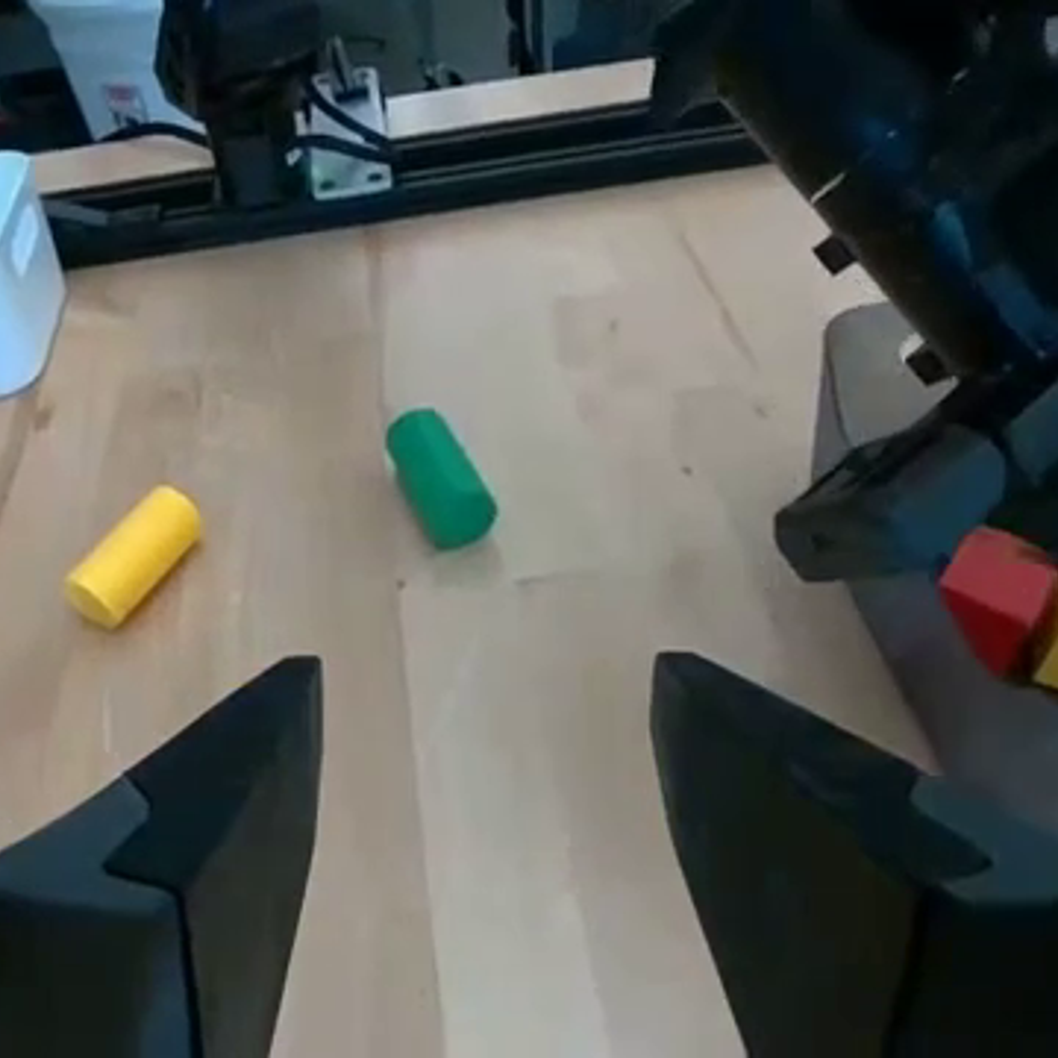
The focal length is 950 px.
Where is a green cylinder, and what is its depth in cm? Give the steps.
Pixel: (436, 480)
Edge pixels: (403, 498), (472, 459)
Size in the image = sqrt((472 - 403)^2 + (498 - 459)^2) = 79 px
Real size ≈ 3.4 cm
Distance from the camera = focal length * real size / size in the image = 950 * 3.4 / 79 = 40.9 cm
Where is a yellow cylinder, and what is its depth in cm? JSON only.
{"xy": [133, 553], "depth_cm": 39.7}
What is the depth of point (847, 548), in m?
0.225
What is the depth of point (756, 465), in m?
0.425
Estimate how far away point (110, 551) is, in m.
0.396
